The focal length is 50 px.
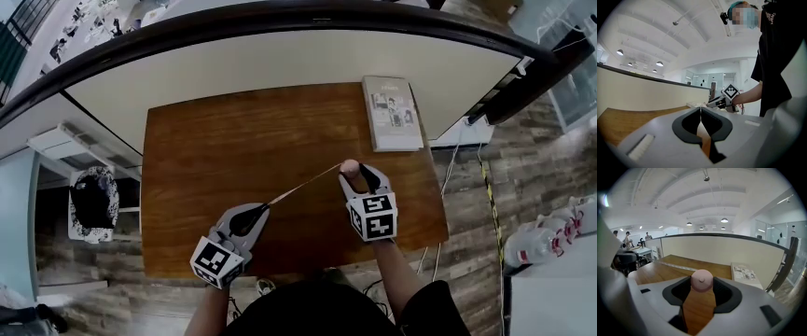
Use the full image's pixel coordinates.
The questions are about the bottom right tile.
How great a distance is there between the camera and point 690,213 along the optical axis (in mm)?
3837

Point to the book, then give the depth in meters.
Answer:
(746, 274), 0.240 meters

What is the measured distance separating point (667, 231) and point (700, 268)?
18.510ft

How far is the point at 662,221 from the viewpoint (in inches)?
110.15

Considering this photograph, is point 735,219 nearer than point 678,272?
No

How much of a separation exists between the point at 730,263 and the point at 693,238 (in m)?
0.437

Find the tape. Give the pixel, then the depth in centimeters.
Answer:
[674, 265], 40.6 centimeters

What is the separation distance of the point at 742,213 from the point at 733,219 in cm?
182.9

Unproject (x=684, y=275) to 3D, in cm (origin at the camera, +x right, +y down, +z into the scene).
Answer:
(-12.2, 15.8, 30.1)

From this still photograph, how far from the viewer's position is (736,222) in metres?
3.585

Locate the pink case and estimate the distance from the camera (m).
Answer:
[702, 281], 0.102 m

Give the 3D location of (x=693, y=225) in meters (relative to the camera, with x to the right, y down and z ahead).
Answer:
(-1.216, -3.471, 5.923)

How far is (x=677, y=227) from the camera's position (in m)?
4.201

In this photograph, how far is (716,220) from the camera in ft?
16.109

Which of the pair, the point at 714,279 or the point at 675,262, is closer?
the point at 714,279

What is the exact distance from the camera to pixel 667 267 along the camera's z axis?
0.367 metres

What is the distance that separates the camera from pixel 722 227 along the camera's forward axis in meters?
5.088

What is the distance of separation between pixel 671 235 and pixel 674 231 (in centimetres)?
520.5

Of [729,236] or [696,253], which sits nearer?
[729,236]

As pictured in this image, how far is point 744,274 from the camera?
0.796 ft
